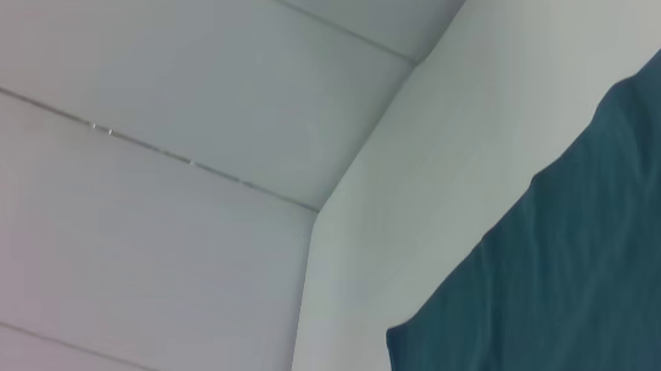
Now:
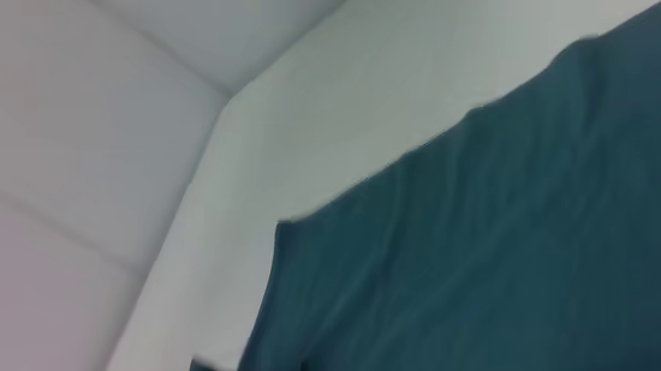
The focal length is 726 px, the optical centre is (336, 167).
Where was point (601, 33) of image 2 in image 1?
[635, 73]
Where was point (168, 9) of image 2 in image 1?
[240, 150]
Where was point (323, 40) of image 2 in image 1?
[386, 138]
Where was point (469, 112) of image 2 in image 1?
[533, 178]
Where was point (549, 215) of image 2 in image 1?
[635, 265]
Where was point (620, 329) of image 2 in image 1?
out of view
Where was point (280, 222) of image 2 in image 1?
[388, 329]
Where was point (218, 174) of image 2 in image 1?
[322, 292]
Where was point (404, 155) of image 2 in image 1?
[484, 234]
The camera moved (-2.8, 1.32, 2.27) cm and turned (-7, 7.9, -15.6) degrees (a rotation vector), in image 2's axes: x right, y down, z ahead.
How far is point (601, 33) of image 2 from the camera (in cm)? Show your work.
In image 1: (635, 73)
Lens distortion: small
Corrected for the turn = (635, 73) rotated by (7, -7.9, 15.6) degrees = (554, 58)
Shift in x = 554 - 601 = -47 px
Pixels from centre = 554 - 336 = 218 px
Depth = (focal length × move right - pixels from centre × move ahead) / shift = (726 × (-2.8) - 218 × 2.27) / (-47) = (-2032.8 - 494.86) / (-47) = -2527.66 / (-47) = 53.8 cm
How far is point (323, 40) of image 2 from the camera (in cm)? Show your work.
In image 1: (386, 138)
Lens distortion: small
Corrected for the turn = (386, 138) rotated by (7, -7.9, 15.6) degrees = (305, 50)
Shift in x = 305 - 323 = -18 px
Pixels from centre = 305 - 336 = -31 px
Depth = (focal length × move right - pixels from centre × move ahead) / shift = (726 × (-2.8) - (-31) × 2.27) / (-18) = (-2032.8 - (-70.37)) / (-18) = -1962.43 / (-18) = 109.0 cm
